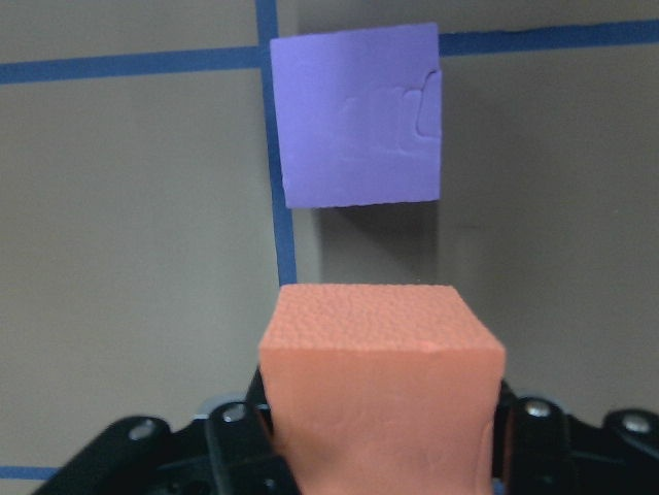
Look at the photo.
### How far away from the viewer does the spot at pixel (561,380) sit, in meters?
about 0.258 meters

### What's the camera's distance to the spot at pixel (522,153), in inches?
about 9.0 inches

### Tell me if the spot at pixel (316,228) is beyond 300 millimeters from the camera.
nope

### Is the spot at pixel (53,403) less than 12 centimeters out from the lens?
nope

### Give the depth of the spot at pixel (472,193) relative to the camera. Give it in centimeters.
about 23.6 centimeters

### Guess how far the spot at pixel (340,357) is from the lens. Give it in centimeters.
about 11.6 centimeters

